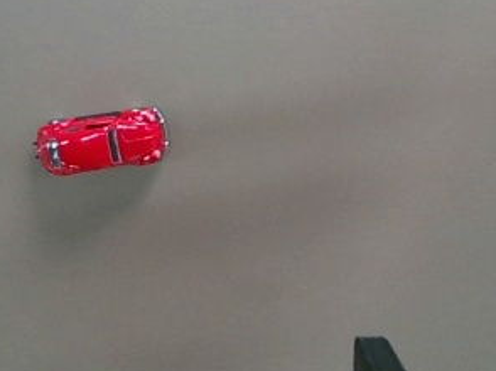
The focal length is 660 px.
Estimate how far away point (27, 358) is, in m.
0.60
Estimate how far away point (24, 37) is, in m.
0.54
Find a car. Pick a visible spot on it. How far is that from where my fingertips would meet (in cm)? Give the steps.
Where the fingertips would meet: at (163, 352), depth ≈ 16.4 cm
Car: at (102, 142), depth ≈ 48.9 cm
Forward = object depth - fingertip depth = 48.9 - 16.4 = 32.5 cm
Right of the fingertips ≈ -6.6 cm
Down from the fingertips ≈ -3.4 cm
Total distance = √(forward² + right² + down²) = √(32.5² + (-6.6)² + (-3.4)²) = 33.3 cm
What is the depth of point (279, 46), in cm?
54.1
